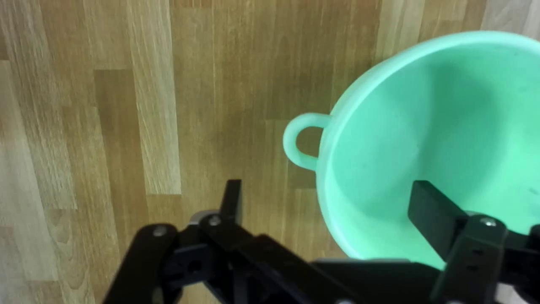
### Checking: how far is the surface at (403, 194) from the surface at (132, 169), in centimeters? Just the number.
21.0

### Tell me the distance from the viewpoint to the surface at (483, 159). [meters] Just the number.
0.227

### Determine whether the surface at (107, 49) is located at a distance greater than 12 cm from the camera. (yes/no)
yes

